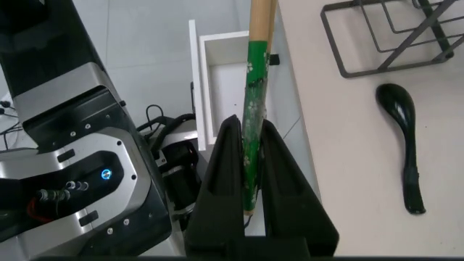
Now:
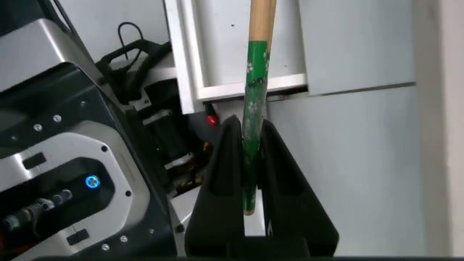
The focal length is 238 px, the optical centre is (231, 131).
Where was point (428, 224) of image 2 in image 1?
[311, 162]
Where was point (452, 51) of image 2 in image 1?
[305, 88]
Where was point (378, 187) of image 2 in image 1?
[307, 168]
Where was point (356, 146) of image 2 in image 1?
[299, 151]
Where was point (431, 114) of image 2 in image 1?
[303, 113]
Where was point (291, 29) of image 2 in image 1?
[278, 103]
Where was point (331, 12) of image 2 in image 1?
[283, 85]
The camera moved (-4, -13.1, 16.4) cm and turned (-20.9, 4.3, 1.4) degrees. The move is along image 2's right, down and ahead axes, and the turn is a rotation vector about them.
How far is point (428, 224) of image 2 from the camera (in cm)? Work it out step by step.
In image 1: (311, 162)
Lens distortion: small
Without the rotation = (311, 162) rotated by (20.9, -4.3, -1.4) degrees = (293, 72)
Disparity in y = 72 - 224 = -152 px
Pixels from centre = 72 - 131 = -59 px
Depth = (focal length × move down - pixels from centre × move ahead) / disparity = (238 × (-13.1) - (-59) × 16.4) / (-152) = (-3117.8 - (-967.6)) / (-152) = -2150.2 / (-152) = 14.1 cm
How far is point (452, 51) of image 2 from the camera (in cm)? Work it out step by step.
In image 1: (305, 88)
Lens distortion: small
Without the rotation = (305, 88) rotated by (20.9, -4.3, -1.4) degrees = (293, -13)
Disparity in x = 293 - 452 = -159 px
Pixels from centre = 293 - 231 = 62 px
Depth = (focal length × move right - pixels from centre × move ahead) / disparity = (238 × (-4) - 62 × 16.4) / (-159) = (-952 - 1016.8) / (-159) = -1968.8 / (-159) = 12.4 cm
